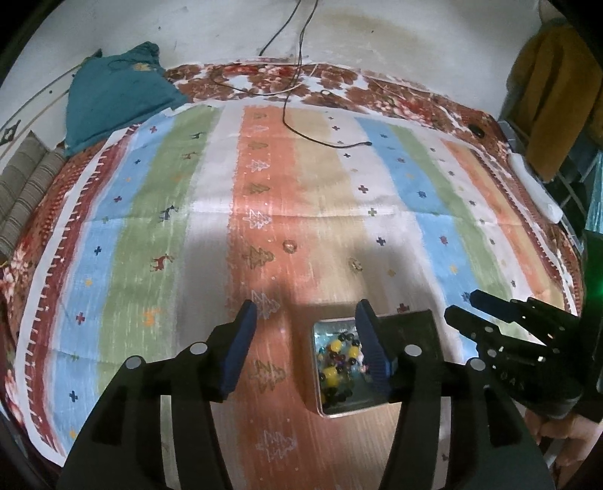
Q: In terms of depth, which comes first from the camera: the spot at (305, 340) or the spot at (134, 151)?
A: spot at (305, 340)
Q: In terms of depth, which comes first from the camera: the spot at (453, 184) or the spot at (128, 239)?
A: spot at (128, 239)
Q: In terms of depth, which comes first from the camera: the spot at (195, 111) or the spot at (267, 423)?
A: spot at (267, 423)
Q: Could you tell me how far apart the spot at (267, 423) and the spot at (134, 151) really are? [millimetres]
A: 573
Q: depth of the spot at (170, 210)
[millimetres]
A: 315
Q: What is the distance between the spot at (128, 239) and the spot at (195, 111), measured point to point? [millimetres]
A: 414
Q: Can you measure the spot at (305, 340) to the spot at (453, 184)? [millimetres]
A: 539
